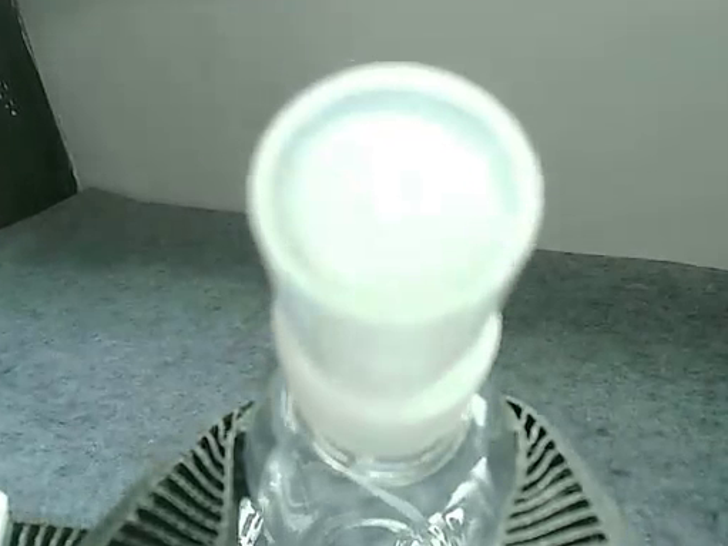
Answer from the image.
pixel <497, 476> z-depth (centimetres): 9.9
pixel <76, 97> z-depth (centimetres): 69.5
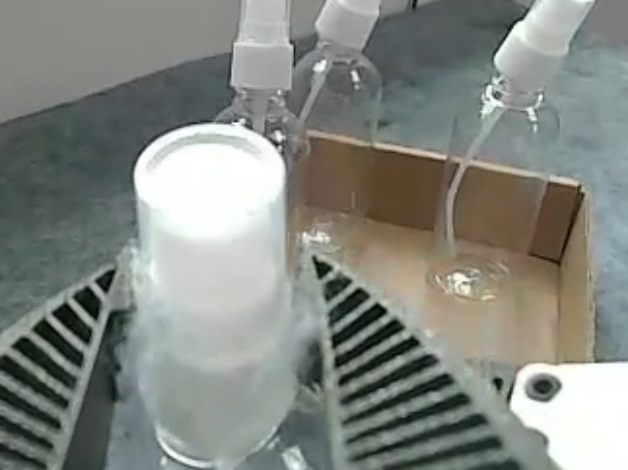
pixel <220, 22> z-depth (centimetres): 59.1
pixel <522, 255> z-depth (centimetres): 41.0
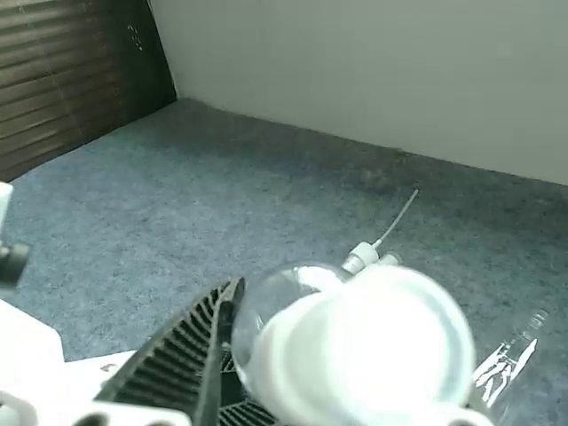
pixel <149, 193> z-depth (centimetres): 51.3
pixel <104, 116> z-depth (centimetres): 69.5
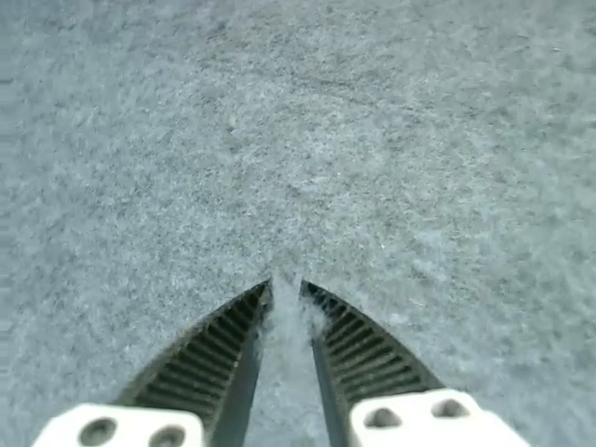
pixel <214, 394> z-depth (centimetres): 8.5
pixel <319, 237> z-depth (centimetres): 18.1
